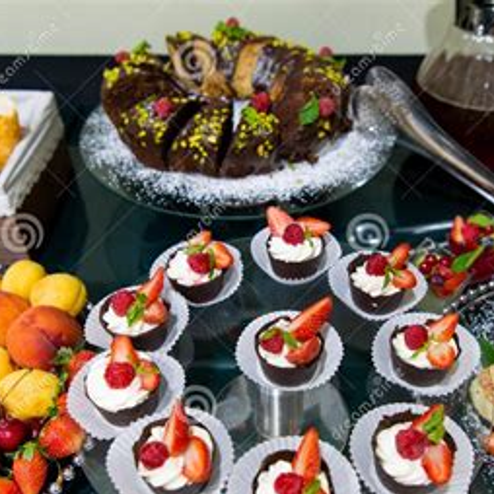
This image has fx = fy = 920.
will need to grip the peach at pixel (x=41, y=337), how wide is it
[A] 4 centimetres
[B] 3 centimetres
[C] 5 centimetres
[C]
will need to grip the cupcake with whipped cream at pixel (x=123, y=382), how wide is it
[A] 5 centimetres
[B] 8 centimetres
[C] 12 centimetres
[A]
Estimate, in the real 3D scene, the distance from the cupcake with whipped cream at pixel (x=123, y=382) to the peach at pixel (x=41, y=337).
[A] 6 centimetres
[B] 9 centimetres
[B]
